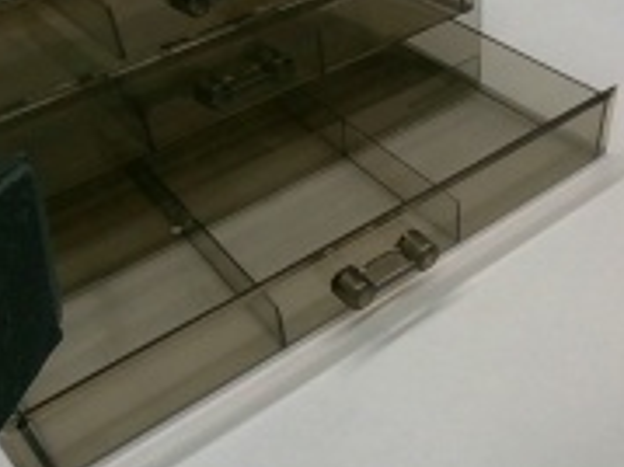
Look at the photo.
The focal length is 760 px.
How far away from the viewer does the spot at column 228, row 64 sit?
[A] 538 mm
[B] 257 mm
[B] 257 mm
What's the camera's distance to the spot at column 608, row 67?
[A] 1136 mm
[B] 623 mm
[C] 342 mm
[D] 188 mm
[C] 342 mm
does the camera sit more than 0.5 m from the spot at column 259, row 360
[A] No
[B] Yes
[A] No
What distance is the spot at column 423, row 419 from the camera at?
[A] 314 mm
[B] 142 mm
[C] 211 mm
[C] 211 mm
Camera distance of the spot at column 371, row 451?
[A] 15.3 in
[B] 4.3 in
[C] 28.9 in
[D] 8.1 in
[D] 8.1 in
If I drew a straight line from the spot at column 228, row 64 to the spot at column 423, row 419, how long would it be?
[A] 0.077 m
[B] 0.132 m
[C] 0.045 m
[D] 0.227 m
[B] 0.132 m
